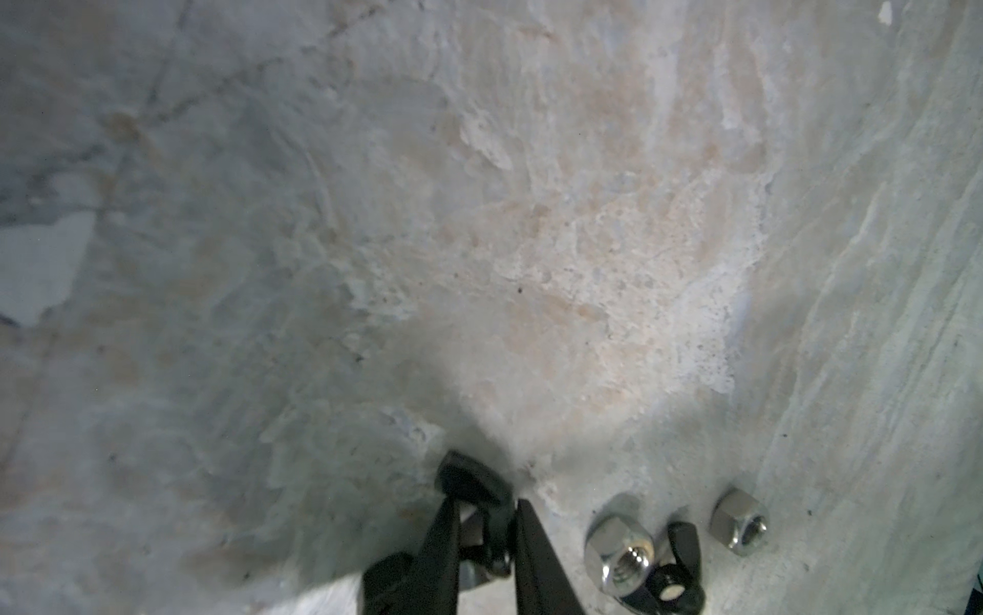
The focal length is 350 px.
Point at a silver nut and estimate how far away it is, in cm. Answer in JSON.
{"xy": [619, 552], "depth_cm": 11.1}
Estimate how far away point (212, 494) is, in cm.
7.4
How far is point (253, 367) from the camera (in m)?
0.07
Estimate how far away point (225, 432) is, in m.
0.07
